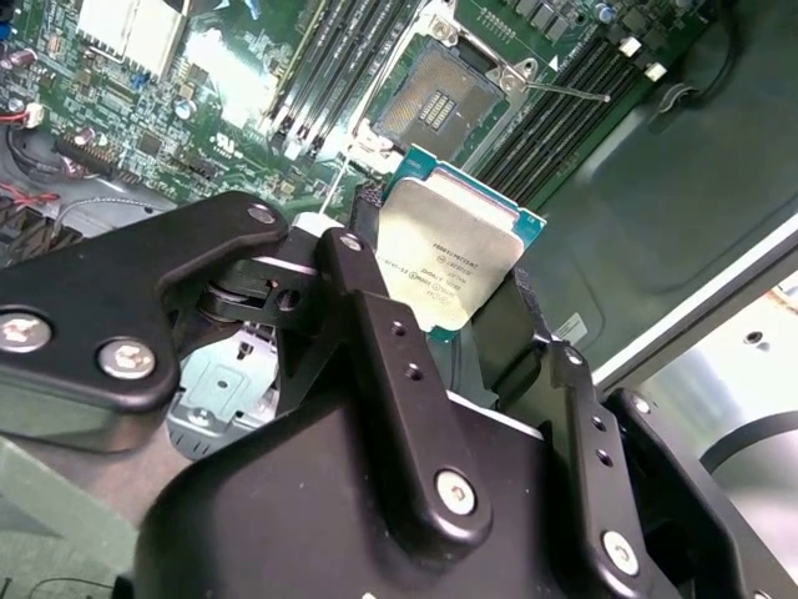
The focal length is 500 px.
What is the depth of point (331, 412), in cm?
7.6
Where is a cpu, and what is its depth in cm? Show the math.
Position in the image: (449, 256)
Opposite edges: (379, 212), (499, 283)
Apparent size = sqrt((499 - 379)**2 + (283 - 212)**2) = 139 px
Real size ~ 4.1 cm
Depth = focal length * real size / apparent size = 500 * 4.1 / 139 = 14.7 cm
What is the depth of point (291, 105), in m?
0.28
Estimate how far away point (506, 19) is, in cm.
25.3
